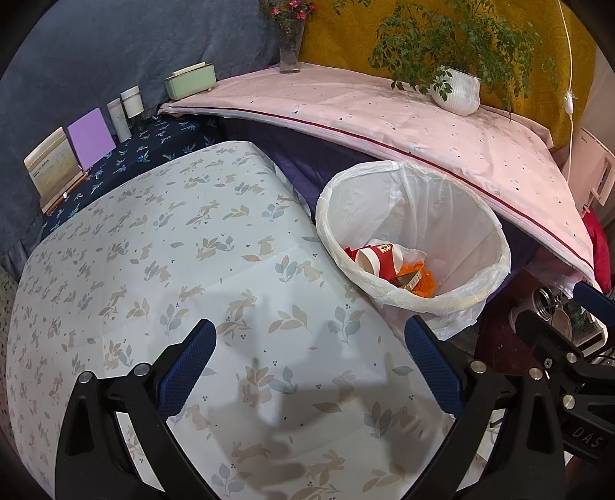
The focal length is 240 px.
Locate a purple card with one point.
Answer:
[90, 136]

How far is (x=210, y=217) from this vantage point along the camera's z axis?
0.279m

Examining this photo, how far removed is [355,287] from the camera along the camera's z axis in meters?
0.208

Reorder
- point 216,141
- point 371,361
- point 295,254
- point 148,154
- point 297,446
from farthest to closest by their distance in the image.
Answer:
1. point 216,141
2. point 148,154
3. point 295,254
4. point 371,361
5. point 297,446

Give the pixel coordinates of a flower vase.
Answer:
(290, 45)

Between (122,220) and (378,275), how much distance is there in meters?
0.425

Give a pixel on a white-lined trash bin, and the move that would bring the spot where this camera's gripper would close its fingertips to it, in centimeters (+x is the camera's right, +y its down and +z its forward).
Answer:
(417,215), offset (18.9, -9.3, 24.6)

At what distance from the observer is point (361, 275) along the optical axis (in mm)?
198

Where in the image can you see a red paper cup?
[378,259]

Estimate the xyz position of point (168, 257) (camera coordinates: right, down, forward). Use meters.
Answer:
(-0.161, 0.009, 0.240)

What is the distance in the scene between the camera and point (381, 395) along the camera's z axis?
147mm

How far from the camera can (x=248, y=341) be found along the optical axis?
0.181 metres

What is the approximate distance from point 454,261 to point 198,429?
40.5 centimetres

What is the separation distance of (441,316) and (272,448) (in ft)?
0.570

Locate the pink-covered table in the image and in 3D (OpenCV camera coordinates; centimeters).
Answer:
[423,126], at (23.7, -25.4, 40.0)

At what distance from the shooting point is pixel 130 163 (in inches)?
20.03

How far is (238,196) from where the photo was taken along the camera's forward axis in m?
0.303

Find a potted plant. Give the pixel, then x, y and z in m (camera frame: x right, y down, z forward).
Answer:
[457,90], at (0.410, -0.438, 0.441)

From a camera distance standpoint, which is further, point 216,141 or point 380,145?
point 216,141

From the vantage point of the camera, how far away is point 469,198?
0.944 feet

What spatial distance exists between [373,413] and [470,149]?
46.3cm

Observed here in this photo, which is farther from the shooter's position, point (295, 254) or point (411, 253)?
point (411, 253)

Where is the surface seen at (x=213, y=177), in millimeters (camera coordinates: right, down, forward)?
(-149, -115, 341)
